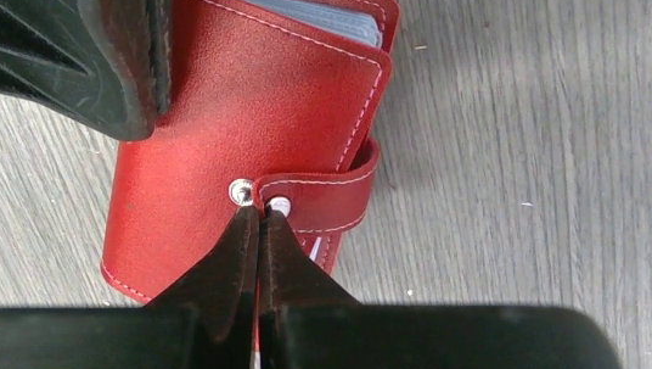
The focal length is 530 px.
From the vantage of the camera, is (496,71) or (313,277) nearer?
(313,277)

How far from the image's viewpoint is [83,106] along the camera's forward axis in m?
0.12

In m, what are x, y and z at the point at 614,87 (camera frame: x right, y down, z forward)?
(0.085, -0.029, 0.164)

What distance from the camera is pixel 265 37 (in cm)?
13.4

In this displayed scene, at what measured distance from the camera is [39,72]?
107mm

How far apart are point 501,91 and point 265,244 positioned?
9.4cm

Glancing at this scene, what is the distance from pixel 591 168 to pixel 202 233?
124 millimetres

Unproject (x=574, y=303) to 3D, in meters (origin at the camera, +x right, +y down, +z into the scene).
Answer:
(0.086, 0.042, 0.197)

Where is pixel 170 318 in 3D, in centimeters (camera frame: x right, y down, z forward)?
(-1.1, 0.9, 3.6)

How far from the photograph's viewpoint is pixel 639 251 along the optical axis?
187mm

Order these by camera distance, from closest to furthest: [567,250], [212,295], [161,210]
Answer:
[212,295] → [161,210] → [567,250]

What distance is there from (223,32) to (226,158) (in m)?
0.04

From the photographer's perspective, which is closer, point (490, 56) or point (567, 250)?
point (490, 56)

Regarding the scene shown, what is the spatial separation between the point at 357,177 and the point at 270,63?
0.04 m

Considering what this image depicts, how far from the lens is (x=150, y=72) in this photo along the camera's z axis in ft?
0.38

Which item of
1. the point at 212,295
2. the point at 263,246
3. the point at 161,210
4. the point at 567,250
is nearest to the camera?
the point at 212,295

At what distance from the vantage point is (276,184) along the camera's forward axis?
14.5cm

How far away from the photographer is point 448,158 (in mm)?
175

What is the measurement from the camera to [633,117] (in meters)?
0.17

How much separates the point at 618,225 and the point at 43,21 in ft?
0.59

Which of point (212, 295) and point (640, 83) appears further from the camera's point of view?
point (640, 83)

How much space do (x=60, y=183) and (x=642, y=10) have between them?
0.20m

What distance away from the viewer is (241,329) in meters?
0.07
